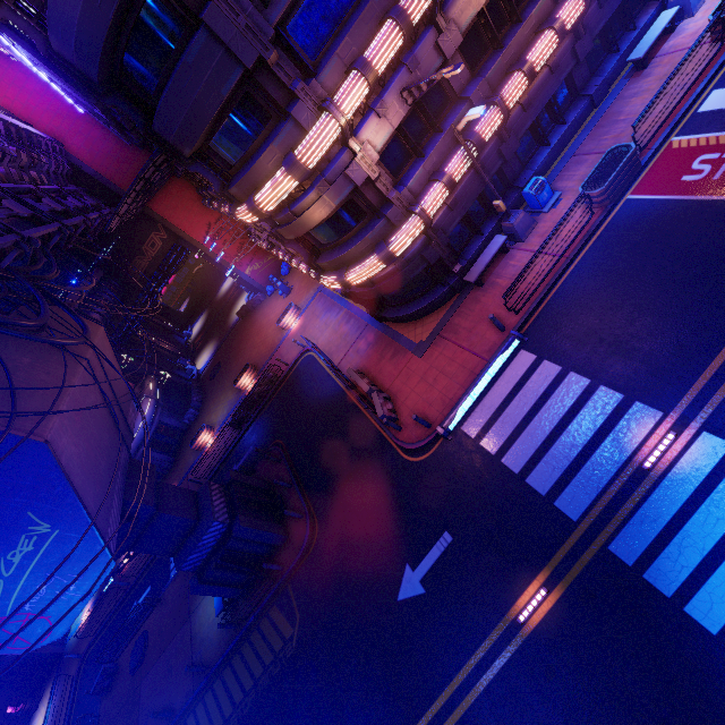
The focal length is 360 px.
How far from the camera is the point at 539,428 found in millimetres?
11891

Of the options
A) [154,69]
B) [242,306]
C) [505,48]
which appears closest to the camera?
[154,69]

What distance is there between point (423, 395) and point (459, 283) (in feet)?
18.4

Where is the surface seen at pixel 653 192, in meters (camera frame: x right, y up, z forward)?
(10.43, 6.12, 13.02)

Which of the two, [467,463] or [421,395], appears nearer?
[467,463]

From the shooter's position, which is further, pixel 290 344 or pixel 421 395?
pixel 290 344

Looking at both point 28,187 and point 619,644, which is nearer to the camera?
point 619,644

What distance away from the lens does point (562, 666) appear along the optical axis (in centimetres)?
884

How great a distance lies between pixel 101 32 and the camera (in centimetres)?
991

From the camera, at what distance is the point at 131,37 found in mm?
10539

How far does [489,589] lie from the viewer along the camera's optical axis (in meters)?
10.7

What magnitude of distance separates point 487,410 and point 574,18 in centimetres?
1528

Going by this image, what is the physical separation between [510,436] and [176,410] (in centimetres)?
3454

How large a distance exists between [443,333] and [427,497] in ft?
23.9

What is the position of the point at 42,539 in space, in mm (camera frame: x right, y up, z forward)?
(-9104, -5043, 10312)

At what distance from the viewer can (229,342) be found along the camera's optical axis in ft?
127

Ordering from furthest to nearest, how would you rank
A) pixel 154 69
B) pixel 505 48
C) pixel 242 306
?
pixel 242 306
pixel 505 48
pixel 154 69

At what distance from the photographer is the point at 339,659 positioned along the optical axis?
13.0 meters

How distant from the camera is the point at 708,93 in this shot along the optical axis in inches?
524

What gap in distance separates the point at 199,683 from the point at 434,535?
14467 mm

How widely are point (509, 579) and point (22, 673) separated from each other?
4171 cm

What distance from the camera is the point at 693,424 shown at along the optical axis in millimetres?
9242

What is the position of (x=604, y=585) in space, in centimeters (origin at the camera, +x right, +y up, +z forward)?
(600, -553, 900)
